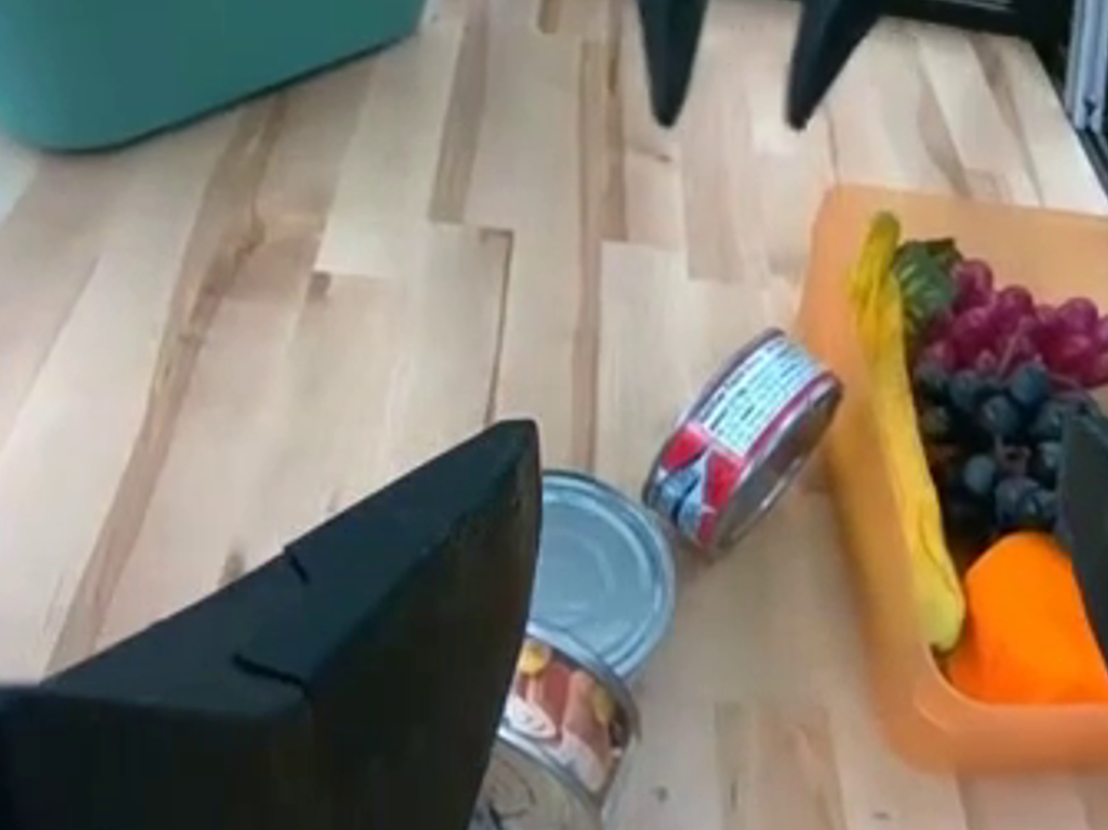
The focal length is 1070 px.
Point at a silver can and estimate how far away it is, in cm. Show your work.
Pixel: (742, 444)
Endpoints: (671, 524), (813, 358)
Span in the image = √((813 - 671)² + (524 - 358)²) = 218 px
True span ≈ 7.9 cm
Distance from the camera = focal length · true span / span in the image = 1070 · 7.9 / 218 = 38.8 cm
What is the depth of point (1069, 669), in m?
0.364
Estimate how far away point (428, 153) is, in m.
0.561
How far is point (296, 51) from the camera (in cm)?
55.4
